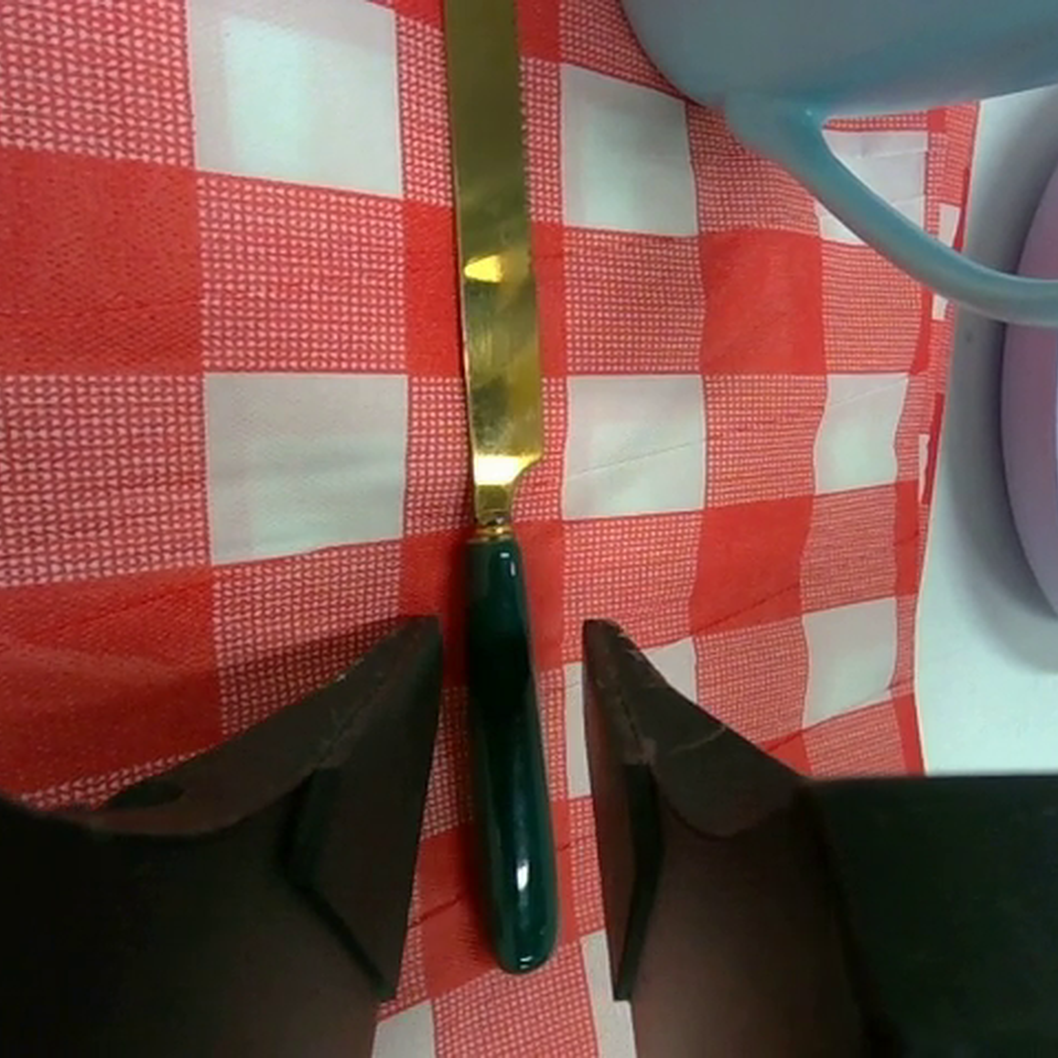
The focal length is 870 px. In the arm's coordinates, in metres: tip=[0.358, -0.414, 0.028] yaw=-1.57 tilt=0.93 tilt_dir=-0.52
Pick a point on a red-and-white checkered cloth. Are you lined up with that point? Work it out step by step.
Red-and-white checkered cloth: at (67, 331)
Where the gripper would land if lowered vertically: (517, 634)
Gap right in the picture ≈ -0.065 m
Gap up in the picture ≈ 0.048 m
Picture right, in the arm's axes = (cos(yaw), sin(yaw)) = (cos(-1.57), sin(-1.57)) = (0.001, -1.000)
Picture up, in the arm's axes = (-sin(yaw), cos(yaw)) = (1.000, 0.001)
Move = gap right × picture right + gap up × picture up = -0.065 × (0.001, -1.000) + 0.048 × (1.000, 0.001) = (0.048, 0.065) m
Goal = tip + move = (0.358, -0.414) + (0.048, 0.065) = (0.406, -0.349) m
Distance to move = √(0.048² + 0.065²) = 0.081 m
Lined up (within 0.02 m)? 0.081 ≥ 0.02, so no
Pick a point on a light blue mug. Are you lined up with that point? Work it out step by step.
Light blue mug: at (880, 67)
Where the gripper would land if lowered vertically: (517, 634)
Gap right in the picture ≈ 0.041 m
Gap up in the picture ≈ 0.089 m
Picture right, in the arm's axes = (cos(yaw), sin(yaw)) = (cos(-1.57), sin(-1.57)) = (0.001, -1.000)
Picture up, in the arm's axes = (-sin(yaw), cos(yaw)) = (1.000, 0.001)
Move = gap right × picture right + gap up × picture up = 0.041 × (0.001, -1.000) + 0.089 × (1.000, 0.001) = (0.089, -0.041) m
Goal = tip + move = (0.358, -0.414) + (0.089, -0.041) = (0.447, -0.455) m
Distance to move = √(0.089² + (-0.041)²) = 0.098 m
Lined up (within 0.02 m)? 0.098 ≥ 0.02, so no
